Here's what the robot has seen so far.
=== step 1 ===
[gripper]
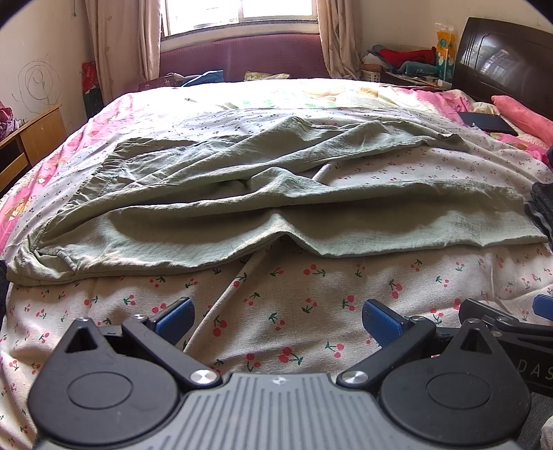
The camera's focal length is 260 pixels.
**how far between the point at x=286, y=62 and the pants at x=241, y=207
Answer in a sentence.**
The distance is about 202.1 centimeters.

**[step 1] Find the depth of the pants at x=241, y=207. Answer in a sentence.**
The depth is 25.5 centimeters.

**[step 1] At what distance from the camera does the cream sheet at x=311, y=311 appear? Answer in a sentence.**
It's 19.9 centimeters away.

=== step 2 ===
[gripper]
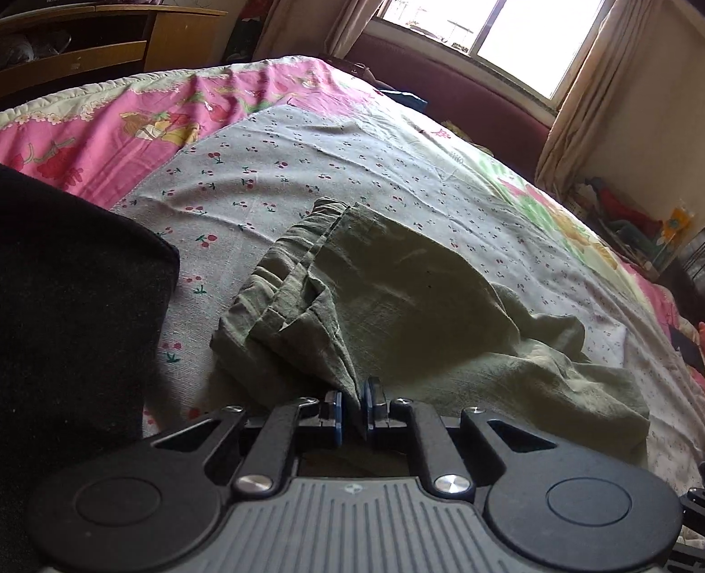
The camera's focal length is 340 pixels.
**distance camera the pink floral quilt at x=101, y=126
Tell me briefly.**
Somewhere near 25.4 centimeters.

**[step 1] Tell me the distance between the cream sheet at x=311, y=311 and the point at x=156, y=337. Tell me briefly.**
Looks like 14.1 centimeters.

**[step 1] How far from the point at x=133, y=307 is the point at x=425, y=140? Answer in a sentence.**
They're about 52.4 centimeters apart.

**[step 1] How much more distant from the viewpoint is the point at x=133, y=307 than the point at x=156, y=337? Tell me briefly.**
11.6 centimeters, approximately.

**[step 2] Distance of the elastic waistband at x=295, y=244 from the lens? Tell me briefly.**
About 20.3 centimeters from the camera.

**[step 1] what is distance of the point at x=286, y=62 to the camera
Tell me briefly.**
171.4 centimeters from the camera.

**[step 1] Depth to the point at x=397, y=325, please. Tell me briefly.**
About 9.6 centimeters.

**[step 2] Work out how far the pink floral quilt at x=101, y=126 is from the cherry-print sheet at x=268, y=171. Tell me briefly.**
Looks like 20.4 centimeters.

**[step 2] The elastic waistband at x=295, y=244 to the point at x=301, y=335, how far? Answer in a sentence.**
It comes to 8.6 centimeters.

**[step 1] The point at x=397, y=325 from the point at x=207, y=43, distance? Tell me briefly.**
Approximately 234.9 centimeters.

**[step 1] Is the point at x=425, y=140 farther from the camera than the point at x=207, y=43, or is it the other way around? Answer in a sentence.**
The point at x=207, y=43 is farther.

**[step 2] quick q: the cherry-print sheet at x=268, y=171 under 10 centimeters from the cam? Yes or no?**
No

